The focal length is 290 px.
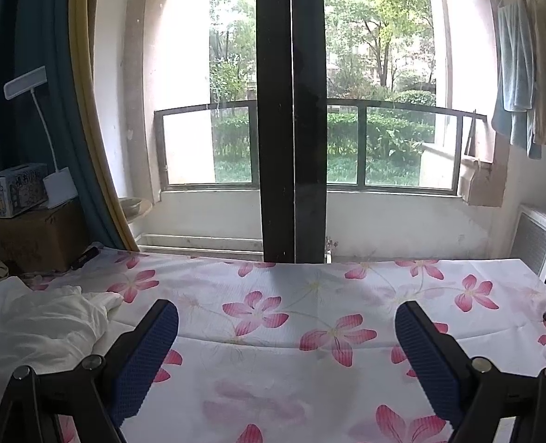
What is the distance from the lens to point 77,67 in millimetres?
396

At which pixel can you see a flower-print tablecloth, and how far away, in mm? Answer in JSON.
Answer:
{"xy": [290, 382], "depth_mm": 287}

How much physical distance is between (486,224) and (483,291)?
1773mm

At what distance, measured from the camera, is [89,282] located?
47.9cm

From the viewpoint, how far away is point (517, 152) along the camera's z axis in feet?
4.651

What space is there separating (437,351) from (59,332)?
0.410 metres

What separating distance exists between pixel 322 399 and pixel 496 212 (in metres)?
2.098

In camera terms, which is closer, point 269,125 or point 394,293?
point 394,293

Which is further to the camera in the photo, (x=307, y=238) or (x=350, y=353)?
(x=307, y=238)

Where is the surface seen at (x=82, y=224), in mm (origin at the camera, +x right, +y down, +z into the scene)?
(-475, 5, 596)

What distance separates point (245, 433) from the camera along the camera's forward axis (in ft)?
0.739

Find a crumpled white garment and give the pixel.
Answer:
[39,332]

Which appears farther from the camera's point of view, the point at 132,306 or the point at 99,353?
the point at 132,306

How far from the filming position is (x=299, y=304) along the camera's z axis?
0.427 m

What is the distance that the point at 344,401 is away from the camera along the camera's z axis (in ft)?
0.827

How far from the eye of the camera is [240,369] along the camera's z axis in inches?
12.24

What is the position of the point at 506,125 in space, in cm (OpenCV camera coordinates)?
(116.4, -49.6, 101.6)

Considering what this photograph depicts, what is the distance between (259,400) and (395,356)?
6.81 inches

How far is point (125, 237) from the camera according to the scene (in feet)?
1.908
